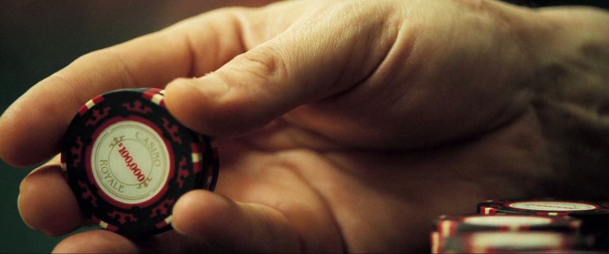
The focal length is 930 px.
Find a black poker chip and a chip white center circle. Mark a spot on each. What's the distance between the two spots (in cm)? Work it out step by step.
Black poker chip: at (133, 161), depth ≈ 24.9 cm
Chip white center circle: at (507, 220), depth ≈ 23.4 cm
Offset across the image ≈ 9.8 cm
Depth offset = 24.9 - 23.4 = 1.5 cm
Total distance = √(offset across the image² + depth offset²) = √(9.8² + 1.5²) = 9.9 cm
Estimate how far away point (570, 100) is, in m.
0.323
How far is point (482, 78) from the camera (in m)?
0.292
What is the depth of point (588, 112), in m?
0.323
